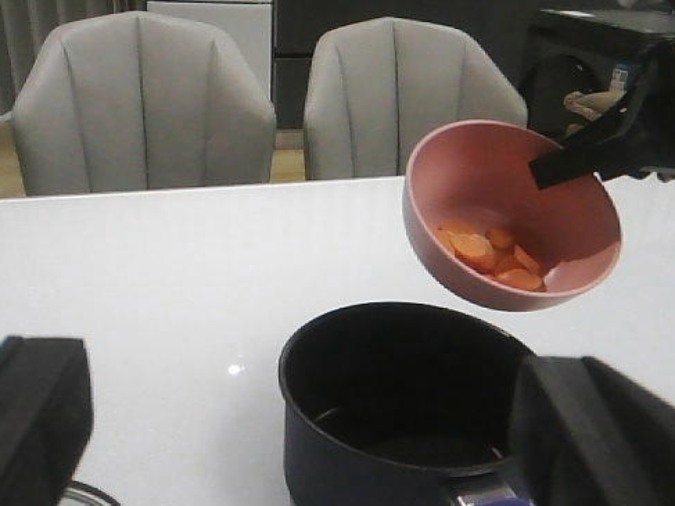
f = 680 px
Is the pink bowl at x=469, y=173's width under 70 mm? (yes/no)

no

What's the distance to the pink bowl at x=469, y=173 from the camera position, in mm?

456

